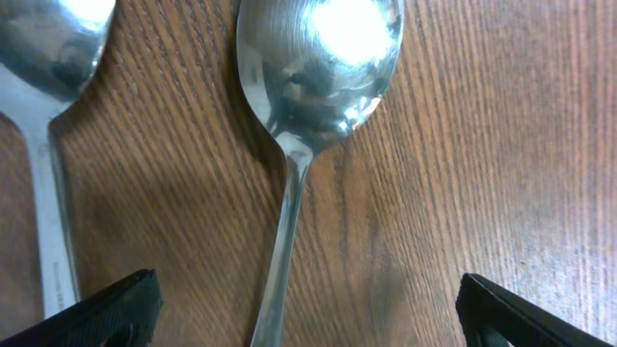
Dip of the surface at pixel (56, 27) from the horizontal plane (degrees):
7
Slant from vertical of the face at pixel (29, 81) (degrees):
73
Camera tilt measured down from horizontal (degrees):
70
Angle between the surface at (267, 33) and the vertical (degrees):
79
